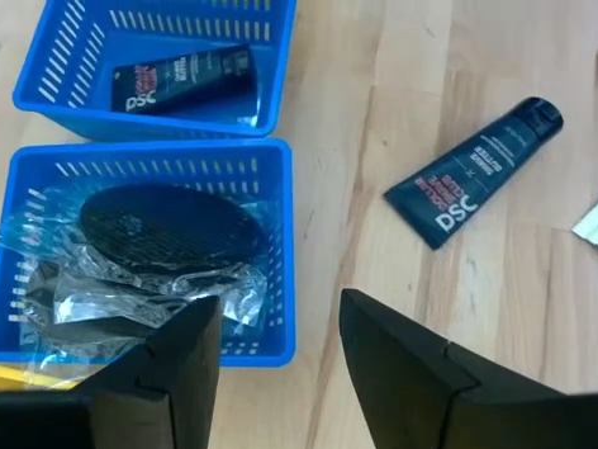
[INFO] fingers to the short dark tube at (180, 78) forward along the gripper's pointing direction: 19.0 centimetres.
[INFO] lateral gap from the gripper to the short dark tube at (180, 78): Left: 5.0 centimetres.
[INFO] wrist-cam vertical offset from the gripper's centerline to the short dark tube at (180, 78): Up: 5.9 centimetres.
